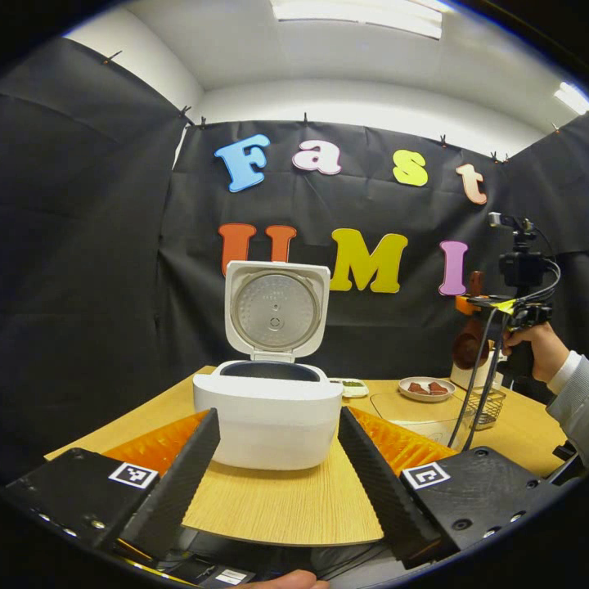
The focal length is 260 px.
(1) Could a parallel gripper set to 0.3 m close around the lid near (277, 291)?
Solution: yes
